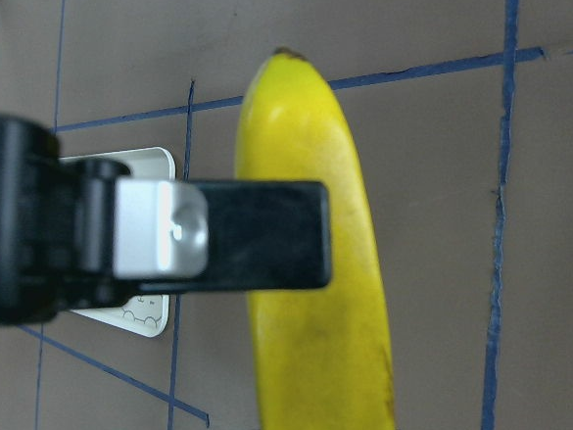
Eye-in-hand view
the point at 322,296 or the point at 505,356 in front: The point at 322,296
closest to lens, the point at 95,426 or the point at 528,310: The point at 528,310
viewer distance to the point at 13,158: 0.082 metres
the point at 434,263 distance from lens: 0.398 metres
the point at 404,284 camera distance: 0.415 metres
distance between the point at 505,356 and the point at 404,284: 0.099 metres
